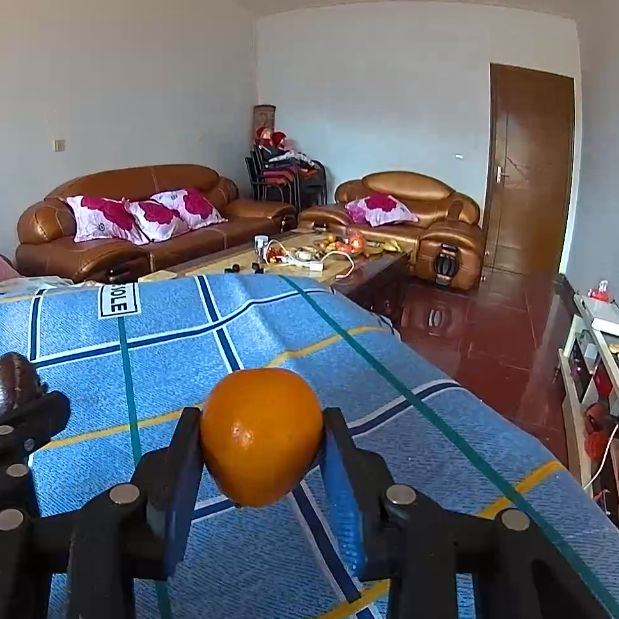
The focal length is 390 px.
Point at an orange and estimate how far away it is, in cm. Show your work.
Pixel: (262, 430)
Endpoints: (200, 439), (322, 435)
Size in pixels = sqrt((322 - 200)^2 + (439 - 435)^2) = 122 px
Real size ≈ 3.3 cm
Distance from the camera = focal length * real size / size in pixels = 390 * 3.3 / 122 = 10.5 cm
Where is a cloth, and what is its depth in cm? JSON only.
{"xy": [266, 614], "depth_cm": 12.9}
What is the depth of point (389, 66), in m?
3.260
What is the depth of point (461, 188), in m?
3.334
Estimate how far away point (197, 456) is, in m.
0.101
